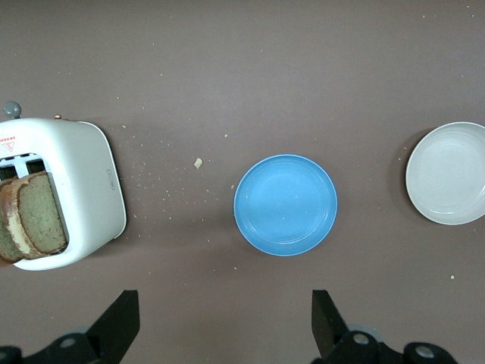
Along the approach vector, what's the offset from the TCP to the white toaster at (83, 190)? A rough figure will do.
about 278 millimeters
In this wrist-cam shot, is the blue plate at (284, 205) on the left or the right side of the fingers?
right
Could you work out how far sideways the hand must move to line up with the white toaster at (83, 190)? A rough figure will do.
left: 232 millimeters
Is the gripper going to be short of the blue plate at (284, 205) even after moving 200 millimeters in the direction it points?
yes
